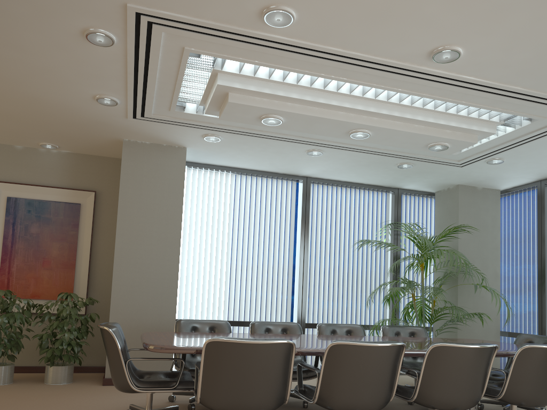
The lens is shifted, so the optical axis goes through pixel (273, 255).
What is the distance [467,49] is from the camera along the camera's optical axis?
11.5ft

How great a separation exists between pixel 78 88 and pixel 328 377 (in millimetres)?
3524

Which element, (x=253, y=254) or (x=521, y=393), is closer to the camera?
(x=521, y=393)

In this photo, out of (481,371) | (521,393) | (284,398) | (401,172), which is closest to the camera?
(284,398)

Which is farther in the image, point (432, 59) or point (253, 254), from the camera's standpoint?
point (253, 254)

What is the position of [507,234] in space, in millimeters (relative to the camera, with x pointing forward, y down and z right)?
(7671, -333, 3806)

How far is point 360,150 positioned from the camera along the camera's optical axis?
19.4 feet

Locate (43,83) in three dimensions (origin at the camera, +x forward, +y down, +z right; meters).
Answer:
(4.41, -1.61, -2.15)

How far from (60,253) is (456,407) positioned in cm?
528

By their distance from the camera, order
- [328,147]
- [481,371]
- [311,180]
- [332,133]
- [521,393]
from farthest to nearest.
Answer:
[311,180]
[328,147]
[332,133]
[521,393]
[481,371]

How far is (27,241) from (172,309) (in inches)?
88.3

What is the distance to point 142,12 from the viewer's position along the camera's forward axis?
320 centimetres

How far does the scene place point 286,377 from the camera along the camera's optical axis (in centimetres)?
335

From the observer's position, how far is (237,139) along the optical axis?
18.8ft

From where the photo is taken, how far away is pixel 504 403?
518 centimetres

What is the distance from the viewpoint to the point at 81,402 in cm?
476

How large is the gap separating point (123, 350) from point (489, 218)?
612cm

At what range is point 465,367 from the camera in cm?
363

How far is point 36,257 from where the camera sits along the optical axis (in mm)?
6338

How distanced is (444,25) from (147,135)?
12.1 feet

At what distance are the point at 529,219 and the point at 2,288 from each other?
7.65 metres

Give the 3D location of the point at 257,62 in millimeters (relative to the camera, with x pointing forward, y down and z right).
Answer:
(3819, -1565, -132)
